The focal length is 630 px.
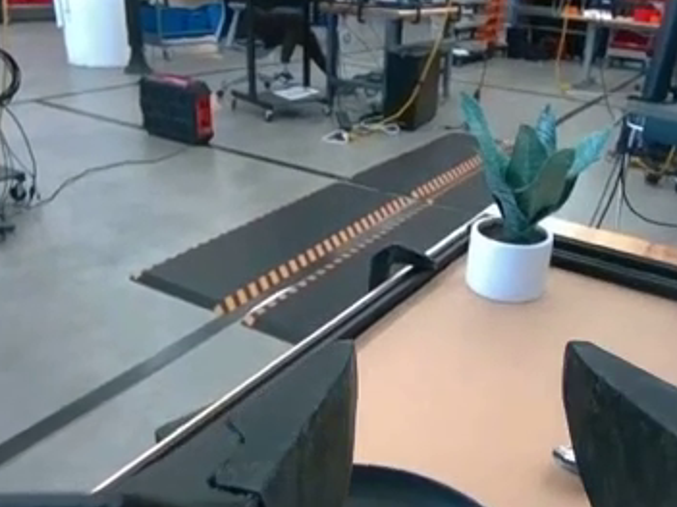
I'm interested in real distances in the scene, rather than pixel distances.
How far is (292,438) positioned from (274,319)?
228.5 centimetres

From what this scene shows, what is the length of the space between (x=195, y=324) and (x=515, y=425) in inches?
75.52

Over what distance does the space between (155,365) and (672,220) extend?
250.5 centimetres

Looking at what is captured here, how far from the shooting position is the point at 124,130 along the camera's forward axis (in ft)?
14.88

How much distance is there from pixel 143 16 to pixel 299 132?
2377 mm

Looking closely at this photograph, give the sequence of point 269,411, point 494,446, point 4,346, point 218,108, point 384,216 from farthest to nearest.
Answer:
point 218,108 → point 384,216 → point 4,346 → point 494,446 → point 269,411

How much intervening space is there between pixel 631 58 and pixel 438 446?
20.300 ft

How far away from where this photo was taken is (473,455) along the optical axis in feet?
1.64

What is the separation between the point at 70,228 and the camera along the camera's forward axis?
3.09 m

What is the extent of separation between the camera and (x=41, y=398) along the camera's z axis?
198.8cm

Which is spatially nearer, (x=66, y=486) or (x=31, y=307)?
(x=66, y=486)

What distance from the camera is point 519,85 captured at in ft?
17.82

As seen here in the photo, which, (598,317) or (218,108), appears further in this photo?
(218,108)

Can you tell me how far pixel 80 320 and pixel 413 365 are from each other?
203.5 centimetres

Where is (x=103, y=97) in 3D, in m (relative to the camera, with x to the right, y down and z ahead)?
(-1.885, -1.264, 5.280)

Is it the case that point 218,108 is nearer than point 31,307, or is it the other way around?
point 31,307

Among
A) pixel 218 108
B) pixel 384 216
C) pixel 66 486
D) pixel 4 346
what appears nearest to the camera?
pixel 66 486

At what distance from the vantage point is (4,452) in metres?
1.78

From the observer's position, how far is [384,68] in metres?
4.71

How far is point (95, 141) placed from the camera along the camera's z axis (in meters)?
4.29

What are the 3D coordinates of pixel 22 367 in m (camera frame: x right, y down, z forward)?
(-1.018, 0.370, 2.132)

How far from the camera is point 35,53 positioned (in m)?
6.25

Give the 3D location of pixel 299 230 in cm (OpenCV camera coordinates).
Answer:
(-17.5, -11.0, 303.4)
